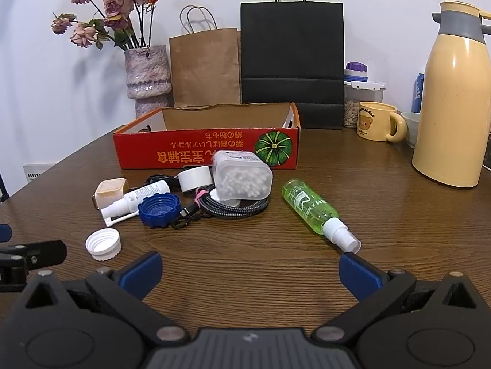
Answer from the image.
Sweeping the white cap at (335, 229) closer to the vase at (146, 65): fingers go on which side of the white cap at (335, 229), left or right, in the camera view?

Right.

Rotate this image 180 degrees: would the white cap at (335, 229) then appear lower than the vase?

No.

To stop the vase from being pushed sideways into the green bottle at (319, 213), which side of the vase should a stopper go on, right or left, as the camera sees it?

Right.

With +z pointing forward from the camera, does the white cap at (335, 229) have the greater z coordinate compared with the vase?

No.

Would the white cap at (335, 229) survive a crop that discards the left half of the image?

Yes.

